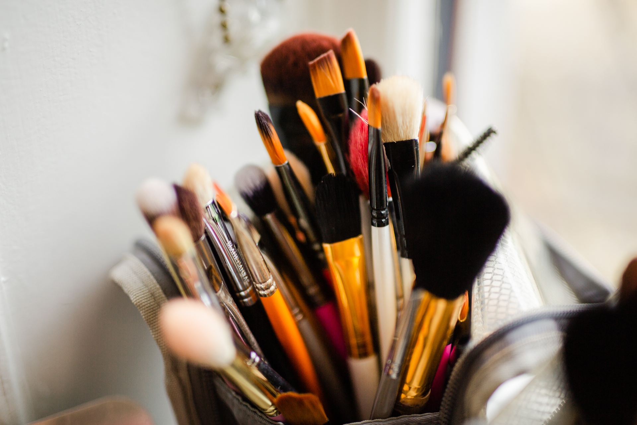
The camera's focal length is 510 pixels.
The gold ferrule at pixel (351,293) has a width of 1 centimeter.
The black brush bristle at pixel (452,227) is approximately 3 centimeters in width.
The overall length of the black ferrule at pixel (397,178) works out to 4 centimeters.
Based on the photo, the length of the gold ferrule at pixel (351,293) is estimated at 5 centimeters.
